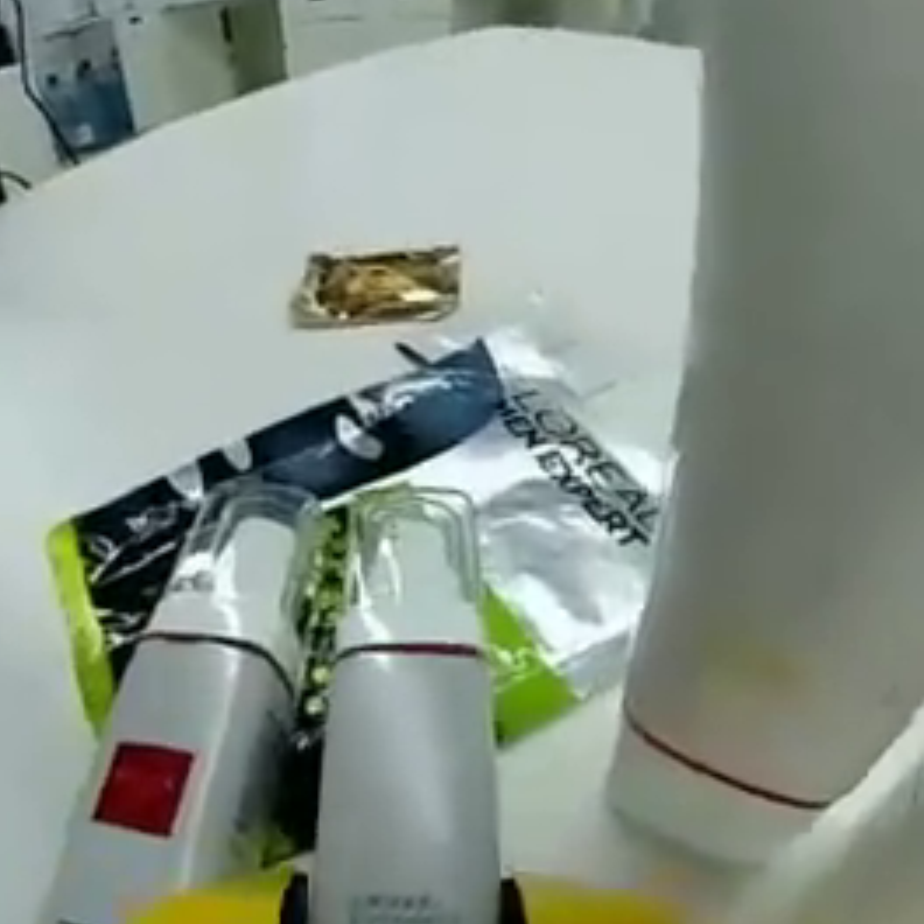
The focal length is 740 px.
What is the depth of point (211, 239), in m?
0.339
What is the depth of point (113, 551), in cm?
19.2
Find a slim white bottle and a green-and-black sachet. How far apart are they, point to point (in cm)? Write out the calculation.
Slim white bottle: at (393, 838), depth ≈ 10.1 cm
Green-and-black sachet: at (120, 547), depth ≈ 19.2 cm
Offset across the image ≈ 8.8 cm
Depth offset = 19.2 - 10.1 = 9.1 cm
Straight-line distance = √(offset across the image² + depth offset²) = √(8.8² + 9.1²) = 12.7 cm
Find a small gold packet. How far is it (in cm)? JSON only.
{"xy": [376, 281], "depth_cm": 28.4}
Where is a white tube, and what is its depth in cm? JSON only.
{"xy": [918, 239], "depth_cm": 4.6}
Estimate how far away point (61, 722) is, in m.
0.158
